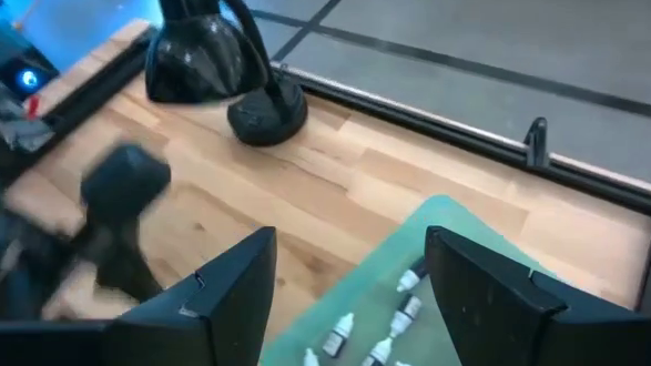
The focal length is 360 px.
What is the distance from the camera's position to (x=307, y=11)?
7.774 feet

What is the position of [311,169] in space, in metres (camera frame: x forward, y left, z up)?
(0.522, 0.021, 0.020)

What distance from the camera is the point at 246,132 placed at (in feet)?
1.804

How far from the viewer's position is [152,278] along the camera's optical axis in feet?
0.696

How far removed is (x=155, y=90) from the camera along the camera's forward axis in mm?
355

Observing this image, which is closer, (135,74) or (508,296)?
(508,296)

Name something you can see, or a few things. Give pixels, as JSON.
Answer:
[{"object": "tray", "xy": [458, 226]}]

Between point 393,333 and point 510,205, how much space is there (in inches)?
8.34

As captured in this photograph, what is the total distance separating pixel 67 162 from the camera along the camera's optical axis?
61.8cm

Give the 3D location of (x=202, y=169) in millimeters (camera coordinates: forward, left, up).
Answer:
(557, 190, 21)

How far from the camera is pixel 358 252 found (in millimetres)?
441

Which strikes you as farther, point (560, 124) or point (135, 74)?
point (560, 124)

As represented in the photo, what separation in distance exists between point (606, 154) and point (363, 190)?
1.450m

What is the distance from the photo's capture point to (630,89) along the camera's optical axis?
1.599m

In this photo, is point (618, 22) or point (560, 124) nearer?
point (560, 124)

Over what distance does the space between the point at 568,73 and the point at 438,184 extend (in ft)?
5.507

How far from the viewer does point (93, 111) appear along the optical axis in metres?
0.683

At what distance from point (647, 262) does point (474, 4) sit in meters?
2.137
